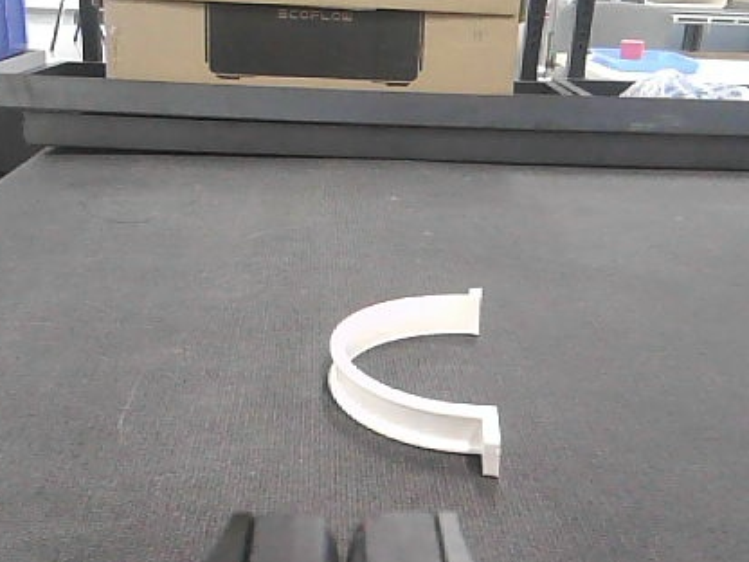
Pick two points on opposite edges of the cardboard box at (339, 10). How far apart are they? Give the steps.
Actual size ~ 47.2 cm
Endpoints: (105, 10), (521, 10)
Size in the image = 521 - 105 = 416 px
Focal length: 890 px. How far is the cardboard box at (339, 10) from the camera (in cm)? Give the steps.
Distance from the camera = focal length * actual size / size in the image = 890 * 47.2 / 416 = 101.0 cm
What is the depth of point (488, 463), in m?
0.431
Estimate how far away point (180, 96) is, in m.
1.011
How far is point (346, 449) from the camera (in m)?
0.454
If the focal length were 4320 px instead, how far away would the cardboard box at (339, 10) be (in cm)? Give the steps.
Distance from the camera = focal length * actual size / size in the image = 4320 * 47.2 / 416 = 490.2 cm
